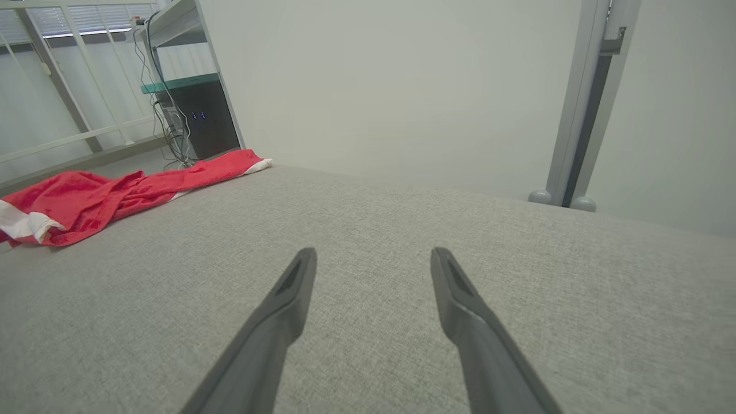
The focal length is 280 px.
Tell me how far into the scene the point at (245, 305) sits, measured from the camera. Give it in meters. 0.172
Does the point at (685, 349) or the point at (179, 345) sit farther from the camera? point at (179, 345)
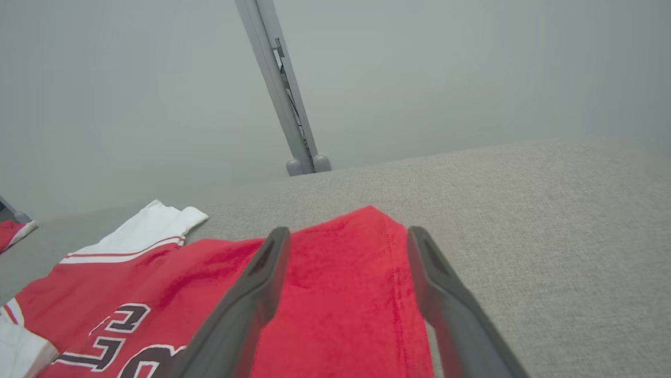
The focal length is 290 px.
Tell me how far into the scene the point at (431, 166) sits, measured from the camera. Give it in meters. 0.362
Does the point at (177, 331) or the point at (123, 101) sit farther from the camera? point at (123, 101)
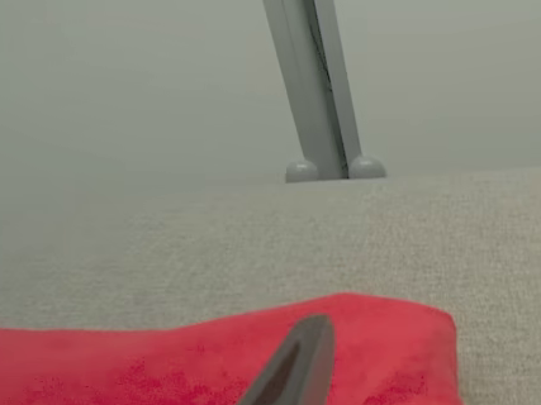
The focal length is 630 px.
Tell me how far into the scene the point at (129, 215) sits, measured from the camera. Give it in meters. 0.379
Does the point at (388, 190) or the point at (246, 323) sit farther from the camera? point at (388, 190)
